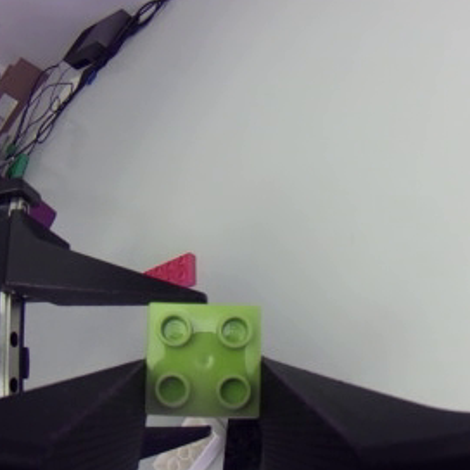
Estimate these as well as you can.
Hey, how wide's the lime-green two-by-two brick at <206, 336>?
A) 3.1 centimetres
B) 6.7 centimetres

A) 3.1 centimetres

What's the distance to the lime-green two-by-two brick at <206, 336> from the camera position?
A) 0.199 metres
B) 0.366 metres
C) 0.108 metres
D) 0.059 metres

C) 0.108 metres

